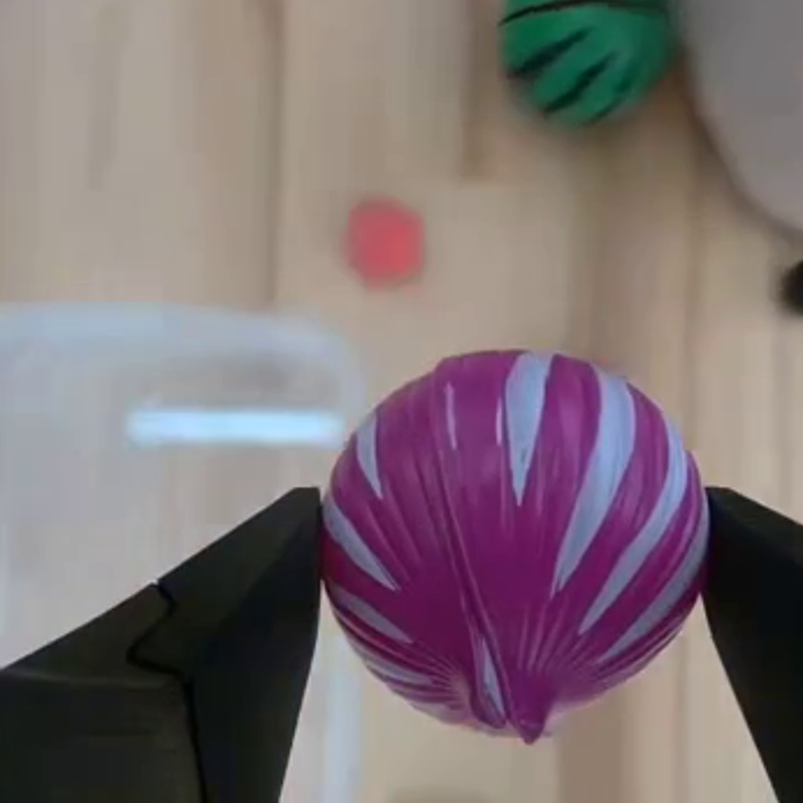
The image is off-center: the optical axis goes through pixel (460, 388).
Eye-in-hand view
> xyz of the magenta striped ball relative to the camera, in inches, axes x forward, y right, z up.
(3.3, 0.2, -0.7)
